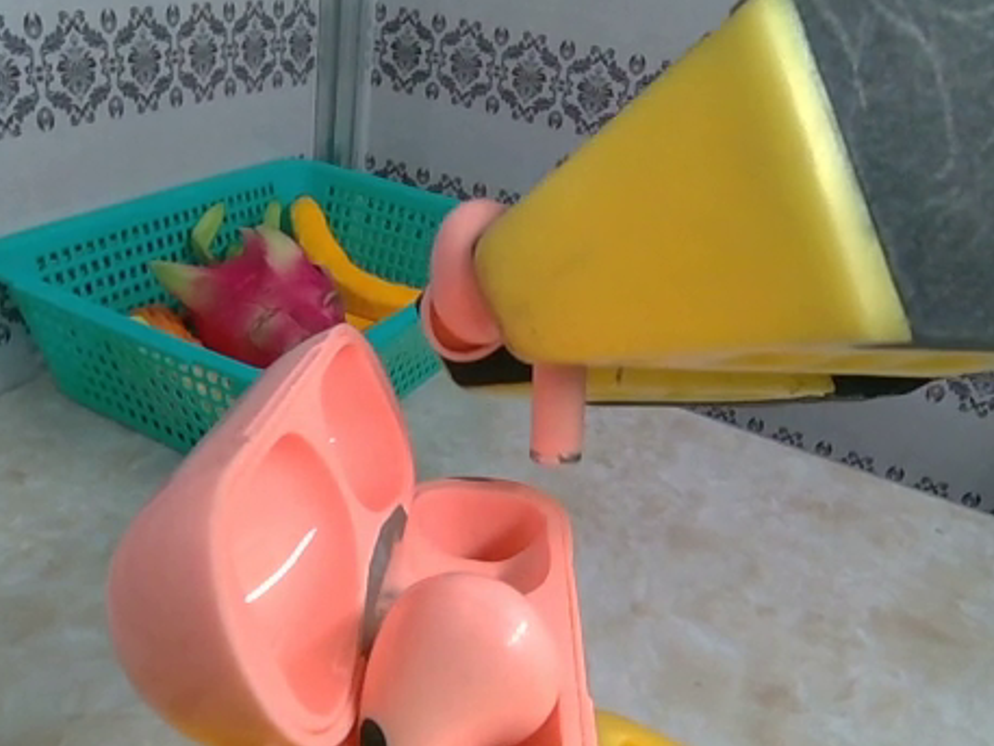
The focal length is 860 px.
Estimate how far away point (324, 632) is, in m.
0.068
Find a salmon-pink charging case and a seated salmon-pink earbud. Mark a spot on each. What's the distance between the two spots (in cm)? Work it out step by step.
Salmon-pink charging case: pixel (239, 567), depth ≈ 5.8 cm
Seated salmon-pink earbud: pixel (463, 679), depth ≈ 6.0 cm
Gap in the image plane ≈ 1.7 cm
Depth gap = 6.0 − 5.8 = 0.2 cm
Straight-line distance = √(gap in the image plane² + depth gap²) = √(1.7² + 0.2²) = 1.7 cm
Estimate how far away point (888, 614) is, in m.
0.507
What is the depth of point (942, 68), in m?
0.080
